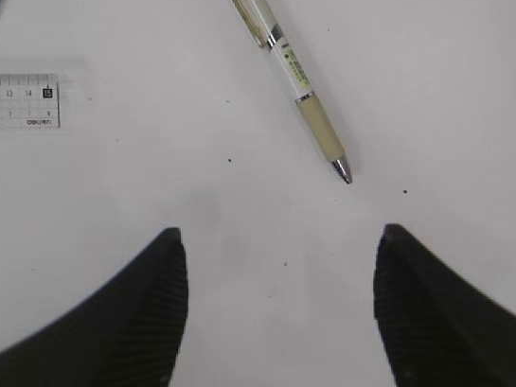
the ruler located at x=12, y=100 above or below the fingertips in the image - above
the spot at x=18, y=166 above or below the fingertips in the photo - above
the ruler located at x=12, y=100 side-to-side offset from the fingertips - left 0.144m
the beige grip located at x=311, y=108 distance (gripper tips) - 0.138m
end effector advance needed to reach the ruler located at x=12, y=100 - 0.149m
